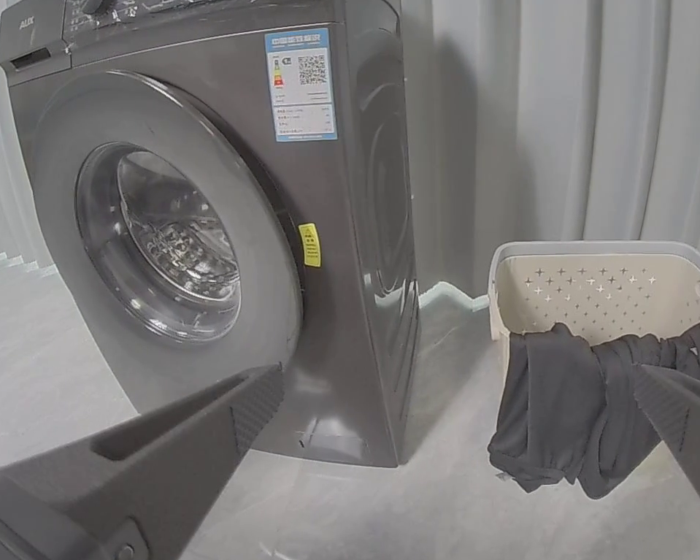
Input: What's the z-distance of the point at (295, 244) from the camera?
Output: ~44.5 centimetres
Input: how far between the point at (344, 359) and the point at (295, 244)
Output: ~17.7 centimetres
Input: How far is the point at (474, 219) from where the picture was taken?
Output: ~89.8 centimetres
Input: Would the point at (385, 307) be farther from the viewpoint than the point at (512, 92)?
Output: no
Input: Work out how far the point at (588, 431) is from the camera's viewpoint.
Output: ~44.3 centimetres
